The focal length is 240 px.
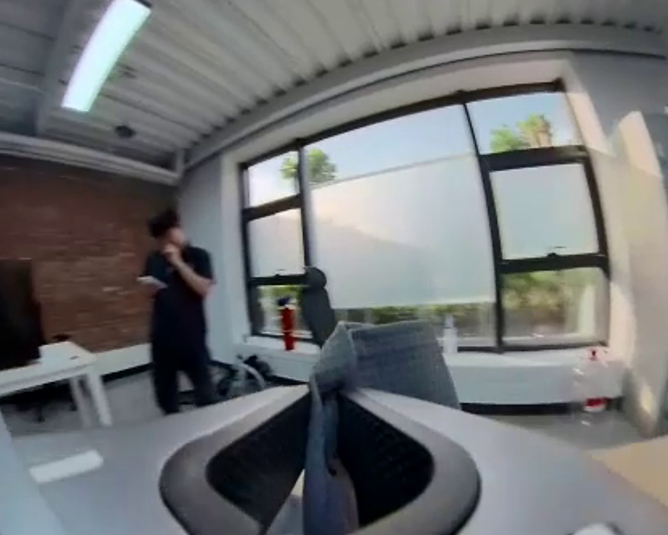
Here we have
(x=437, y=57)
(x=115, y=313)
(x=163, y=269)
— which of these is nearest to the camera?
(x=163, y=269)

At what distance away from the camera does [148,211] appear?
8.820ft

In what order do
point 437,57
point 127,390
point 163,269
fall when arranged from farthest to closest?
point 127,390, point 437,57, point 163,269

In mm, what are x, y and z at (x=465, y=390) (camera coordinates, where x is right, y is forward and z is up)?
(941, 1494, -871)

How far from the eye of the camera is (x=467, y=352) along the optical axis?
67.91 inches

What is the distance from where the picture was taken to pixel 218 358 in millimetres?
2706

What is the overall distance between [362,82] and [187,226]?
2.683 metres

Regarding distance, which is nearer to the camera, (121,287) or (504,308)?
(504,308)

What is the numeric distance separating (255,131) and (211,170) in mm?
781

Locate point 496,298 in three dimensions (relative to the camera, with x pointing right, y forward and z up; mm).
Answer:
(1234, 1640, -235)

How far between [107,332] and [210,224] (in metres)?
1.783

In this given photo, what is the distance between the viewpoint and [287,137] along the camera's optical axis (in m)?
2.370

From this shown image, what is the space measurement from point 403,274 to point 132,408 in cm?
269.8

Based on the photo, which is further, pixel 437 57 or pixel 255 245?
pixel 255 245

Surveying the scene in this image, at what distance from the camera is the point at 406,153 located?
200.5 centimetres

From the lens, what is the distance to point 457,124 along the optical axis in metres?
1.783

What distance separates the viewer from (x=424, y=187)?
1949mm

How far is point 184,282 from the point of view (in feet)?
4.094

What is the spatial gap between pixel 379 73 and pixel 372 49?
0.744ft

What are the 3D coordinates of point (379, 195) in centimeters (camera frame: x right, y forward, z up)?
(41.0, 213.6, 65.1)

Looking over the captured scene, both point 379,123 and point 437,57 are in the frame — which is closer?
point 437,57

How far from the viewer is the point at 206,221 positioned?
107.15 inches

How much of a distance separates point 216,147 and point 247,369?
8.001 feet
